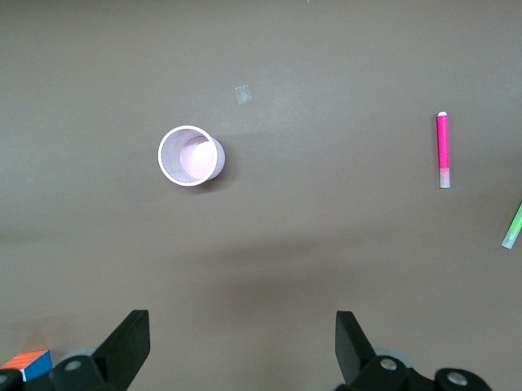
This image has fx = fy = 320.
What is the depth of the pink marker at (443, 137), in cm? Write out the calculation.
Actual size ≈ 13.1 cm
Endpoints: (442, 111), (445, 187)
Size in pixels = sqrt((445 - 442)^2 + (187 - 111)^2) = 76 px
Distance from the camera = focal length * actual size / size in pixels = 320 * 13.1 / 76 = 55.2 cm
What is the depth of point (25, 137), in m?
0.57
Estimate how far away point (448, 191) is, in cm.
55.8
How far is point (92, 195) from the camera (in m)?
0.58
